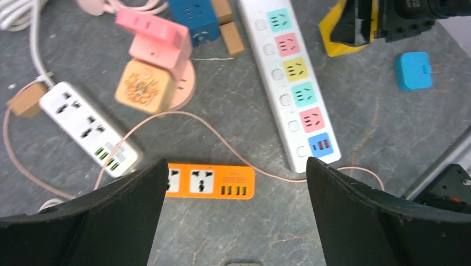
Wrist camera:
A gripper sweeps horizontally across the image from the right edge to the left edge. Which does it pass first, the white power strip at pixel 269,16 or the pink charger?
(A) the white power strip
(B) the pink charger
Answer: A
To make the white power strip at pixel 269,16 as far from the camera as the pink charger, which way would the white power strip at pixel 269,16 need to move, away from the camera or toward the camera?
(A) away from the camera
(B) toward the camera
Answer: B
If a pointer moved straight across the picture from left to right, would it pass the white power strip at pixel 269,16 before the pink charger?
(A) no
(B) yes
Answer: A
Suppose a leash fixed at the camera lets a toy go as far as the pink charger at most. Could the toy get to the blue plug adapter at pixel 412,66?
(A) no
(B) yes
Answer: A
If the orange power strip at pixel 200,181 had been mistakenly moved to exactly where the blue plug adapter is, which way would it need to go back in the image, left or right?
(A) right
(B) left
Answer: B
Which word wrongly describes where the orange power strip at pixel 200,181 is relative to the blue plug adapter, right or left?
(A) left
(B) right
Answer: B
